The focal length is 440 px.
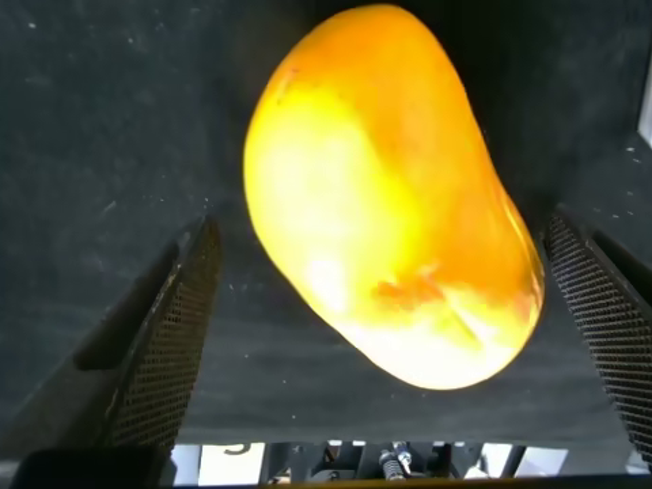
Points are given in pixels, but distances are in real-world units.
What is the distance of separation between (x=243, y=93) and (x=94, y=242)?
0.074 meters

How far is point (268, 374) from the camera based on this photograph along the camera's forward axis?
21.8 centimetres

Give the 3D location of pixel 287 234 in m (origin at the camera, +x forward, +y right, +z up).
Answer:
(0.086, -0.007, 0.002)

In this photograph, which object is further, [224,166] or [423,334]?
[224,166]

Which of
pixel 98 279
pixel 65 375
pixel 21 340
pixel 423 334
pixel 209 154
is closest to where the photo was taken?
pixel 65 375

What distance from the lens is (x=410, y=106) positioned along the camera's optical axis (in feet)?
0.242

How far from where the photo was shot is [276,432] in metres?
0.282

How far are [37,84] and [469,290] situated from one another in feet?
0.352

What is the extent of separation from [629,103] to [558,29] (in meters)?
0.034

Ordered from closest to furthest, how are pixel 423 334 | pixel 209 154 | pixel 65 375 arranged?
pixel 65 375 → pixel 423 334 → pixel 209 154

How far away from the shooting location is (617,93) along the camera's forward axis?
0.363 feet

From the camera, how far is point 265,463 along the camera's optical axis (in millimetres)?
384

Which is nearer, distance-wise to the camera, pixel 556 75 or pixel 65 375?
pixel 65 375

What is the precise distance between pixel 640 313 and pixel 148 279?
98 mm

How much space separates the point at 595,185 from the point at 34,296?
0.195 m

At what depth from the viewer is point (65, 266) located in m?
0.150

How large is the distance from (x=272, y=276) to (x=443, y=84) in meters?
0.101

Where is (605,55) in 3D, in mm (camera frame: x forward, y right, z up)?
(103, 68, 46)

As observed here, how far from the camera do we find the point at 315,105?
2.89 inches

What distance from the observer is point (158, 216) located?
135 millimetres

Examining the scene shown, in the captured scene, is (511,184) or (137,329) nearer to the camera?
(137,329)

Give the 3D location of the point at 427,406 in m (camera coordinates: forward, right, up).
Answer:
(0.265, 0.062, -0.099)

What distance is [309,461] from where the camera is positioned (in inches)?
16.24
